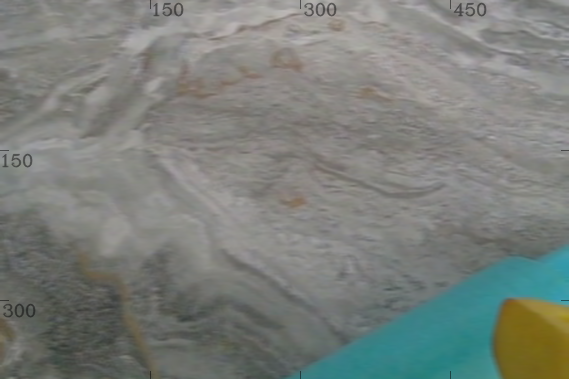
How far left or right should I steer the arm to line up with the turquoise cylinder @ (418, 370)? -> Right by 0.041 meters.
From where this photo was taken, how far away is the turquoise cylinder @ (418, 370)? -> 0.113 meters.
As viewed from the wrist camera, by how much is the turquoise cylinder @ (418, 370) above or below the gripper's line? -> Down by 0.024 meters.
